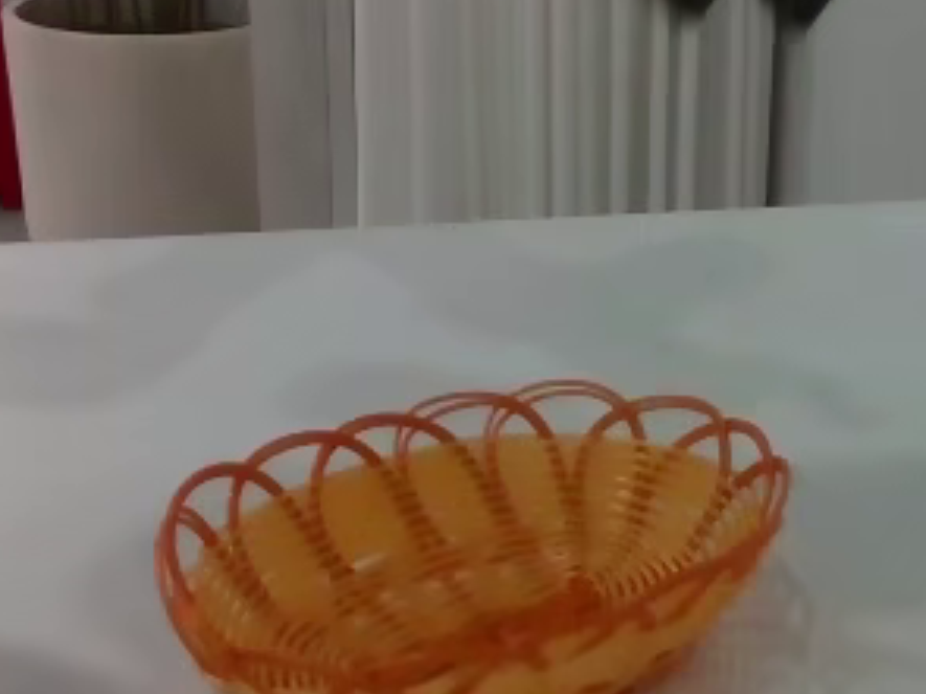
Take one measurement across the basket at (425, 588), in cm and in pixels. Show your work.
True span: about 15.8 cm
Edge pixels: (189, 648), (785, 496)
Span in the image = sqrt((785 - 189)^2 + (648 - 496)^2) = 615 px
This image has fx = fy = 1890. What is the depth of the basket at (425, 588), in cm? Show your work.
Distance from the camera = focal length * true span / span in the image = 1890 * 15.8 / 615 = 48.6 cm
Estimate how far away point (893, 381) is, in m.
0.678
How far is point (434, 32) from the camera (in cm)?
195.3
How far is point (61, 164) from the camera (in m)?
2.437
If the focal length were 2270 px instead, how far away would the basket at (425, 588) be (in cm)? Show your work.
Distance from the camera = focal length * true span / span in the image = 2270 * 15.8 / 615 = 58.3 cm
